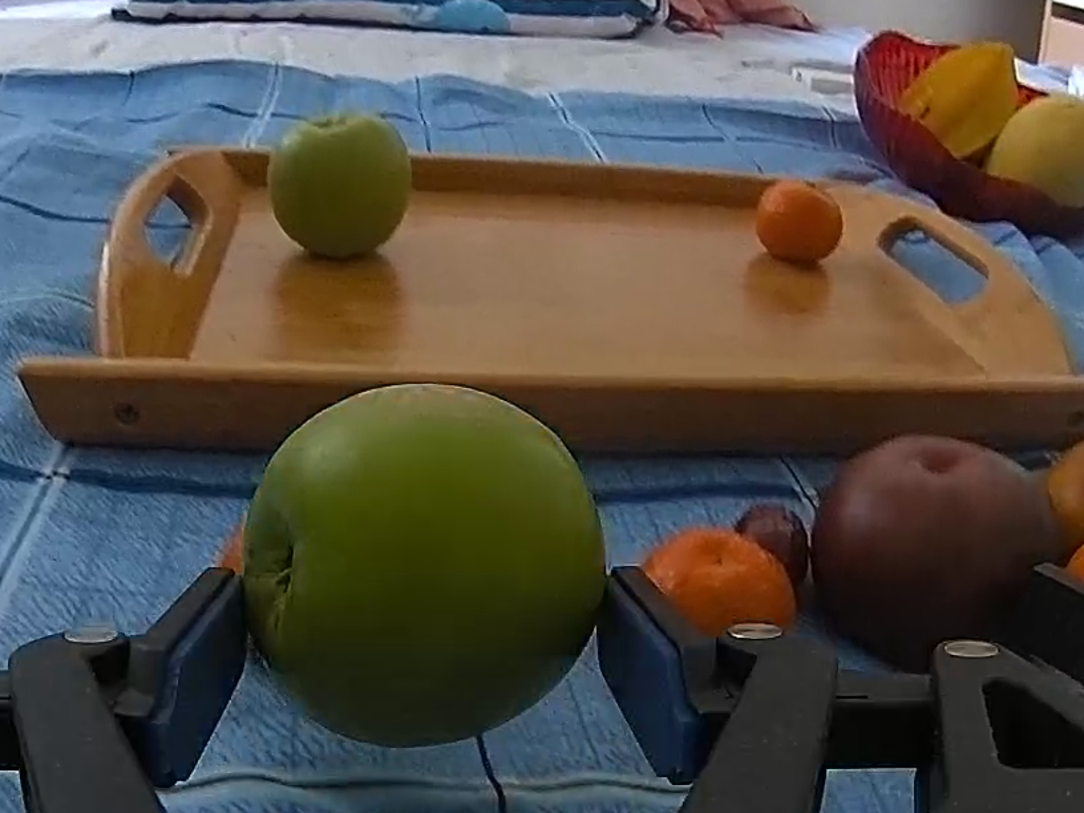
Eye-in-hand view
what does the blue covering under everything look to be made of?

It looks like woven fabric.

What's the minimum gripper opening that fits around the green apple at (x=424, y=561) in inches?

2.0 in

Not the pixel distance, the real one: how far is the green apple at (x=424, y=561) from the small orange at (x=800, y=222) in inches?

13.8 in

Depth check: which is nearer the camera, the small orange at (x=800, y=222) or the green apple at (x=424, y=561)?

the green apple

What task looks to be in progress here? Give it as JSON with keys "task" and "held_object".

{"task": "moving fruit with a gripper, likely onto the tray", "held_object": "green apple"}

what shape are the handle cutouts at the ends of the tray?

They're elongated, rounded slots.

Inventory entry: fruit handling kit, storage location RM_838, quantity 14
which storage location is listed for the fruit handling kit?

The kit is listed at storage location RM_838.

